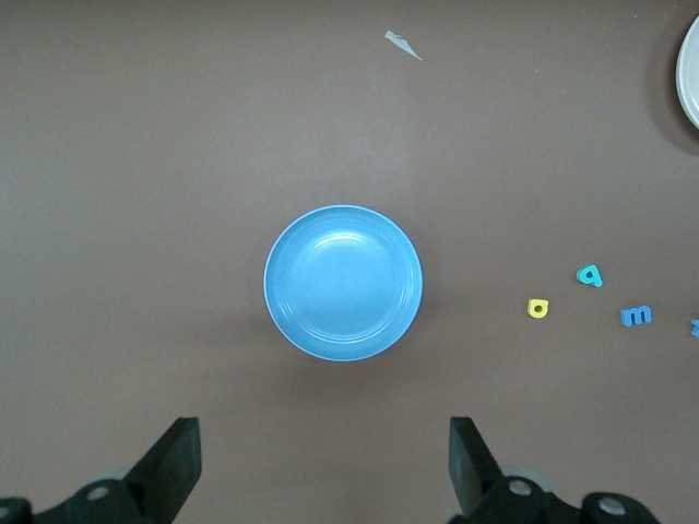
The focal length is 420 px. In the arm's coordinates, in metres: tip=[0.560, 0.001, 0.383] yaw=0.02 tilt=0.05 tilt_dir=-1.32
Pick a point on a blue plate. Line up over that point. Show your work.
Blue plate: pixel (343, 273)
Where the gripper would land: (341, 275)
Error right in the image ≈ 0.002 m
Error up in the image ≈ 0.002 m
Image right, in the arm's axes = (cos(yaw), sin(yaw)) = (cos(0.02), sin(0.02)) = (1.000, 0.020)
Image up, in the arm's axes = (-sin(yaw), cos(yaw)) = (-0.020, 1.000)
Move = error right × image right + error up × image up = 0.002 × (1.000, 0.020) + 0.002 × (-0.020, 1.000) = (0.002, 0.002) m
New position = tip + move = (0.560, 0.001) + (0.002, 0.002) = (0.562, 0.003) m
Length of the move = √(0.002² + 0.002²) = 0.003 m
Lined up before the move (within 0.02 m)? 0.003 < 0.02, so yes
